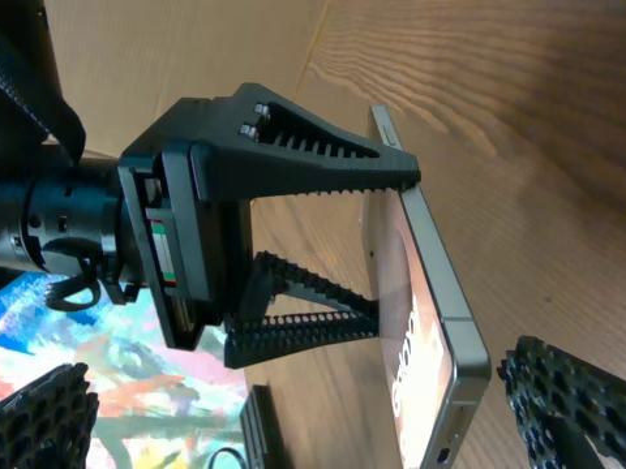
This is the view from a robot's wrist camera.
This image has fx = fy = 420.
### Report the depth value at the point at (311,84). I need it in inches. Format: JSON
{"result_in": 27.4}

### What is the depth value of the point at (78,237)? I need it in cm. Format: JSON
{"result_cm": 16.0}

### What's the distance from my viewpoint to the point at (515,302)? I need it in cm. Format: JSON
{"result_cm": 26.2}

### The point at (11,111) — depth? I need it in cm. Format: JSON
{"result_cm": 15.3}

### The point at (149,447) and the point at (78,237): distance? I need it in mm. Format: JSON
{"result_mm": 1164}

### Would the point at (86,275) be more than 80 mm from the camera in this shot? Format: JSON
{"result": true}

